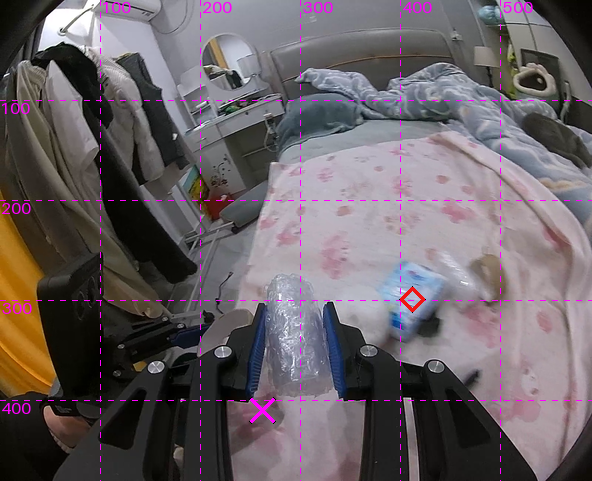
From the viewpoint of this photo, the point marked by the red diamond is 18.2cm away.
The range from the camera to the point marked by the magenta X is 16.5cm.
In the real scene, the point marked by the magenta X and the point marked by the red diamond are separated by 16.8cm, point to point.
